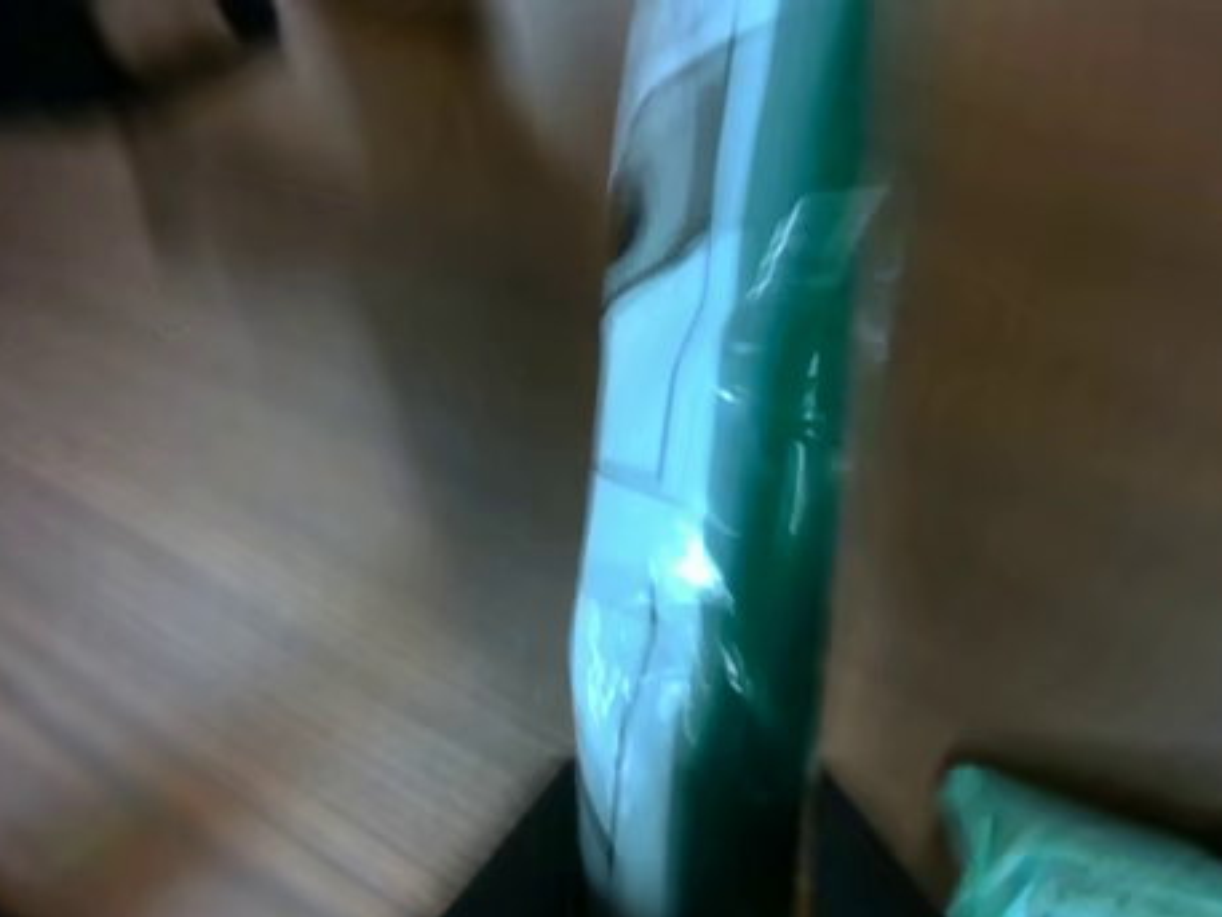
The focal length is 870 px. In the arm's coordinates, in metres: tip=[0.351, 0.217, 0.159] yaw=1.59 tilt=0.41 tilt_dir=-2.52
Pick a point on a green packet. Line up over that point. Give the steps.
Green packet: pixel (1086, 891)
Where the gripper would land: (832, 551)
Gap right in the image ~ 0.070 m
Gap up in the image ~ -0.084 m
Image right, in the arm's axes = (cos(yaw), sin(yaw)) = (cos(1.59), sin(1.59)) = (-0.019, 1.000)
Image up, in the arm's axes = (-sin(yaw), cos(yaw)) = (-1.000, -0.019)
Move = gap right * image right + gap up * image up = 0.070 * (-0.019, 1.000) + (-0.084) * (-1.000, -0.019) = (0.083, 0.072) m
Goal = tip + move = (0.351, 0.217) + (0.083, 0.072) = (0.434, 0.289) m
Distance to move = sqrt(0.083**2 + 0.072**2) = 0.110 m
Already lined up (within 0.02 m)? 0.110 >= 0.02, so no
